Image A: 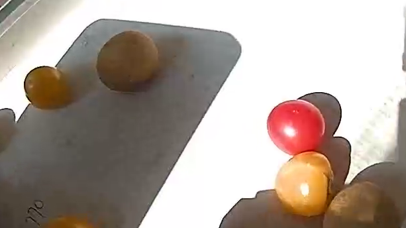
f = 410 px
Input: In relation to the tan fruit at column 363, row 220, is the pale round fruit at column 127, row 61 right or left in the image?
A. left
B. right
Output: A
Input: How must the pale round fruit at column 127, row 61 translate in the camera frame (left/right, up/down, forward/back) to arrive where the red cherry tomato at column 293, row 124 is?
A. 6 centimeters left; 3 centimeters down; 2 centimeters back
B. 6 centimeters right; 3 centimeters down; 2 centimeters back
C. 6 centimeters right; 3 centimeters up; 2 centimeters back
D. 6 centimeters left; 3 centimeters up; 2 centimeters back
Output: B
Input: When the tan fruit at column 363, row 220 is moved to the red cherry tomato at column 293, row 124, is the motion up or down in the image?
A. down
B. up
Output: B
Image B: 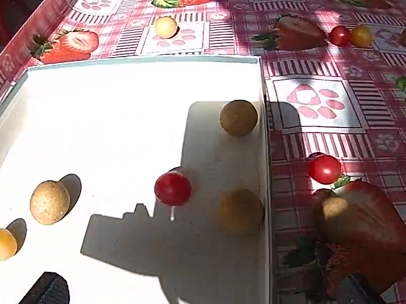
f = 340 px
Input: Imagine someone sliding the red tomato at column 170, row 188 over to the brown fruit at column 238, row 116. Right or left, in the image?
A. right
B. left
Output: A
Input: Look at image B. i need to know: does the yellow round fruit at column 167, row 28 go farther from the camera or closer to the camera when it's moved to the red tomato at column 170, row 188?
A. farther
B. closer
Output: B
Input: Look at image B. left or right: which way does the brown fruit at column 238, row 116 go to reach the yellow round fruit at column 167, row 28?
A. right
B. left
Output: B
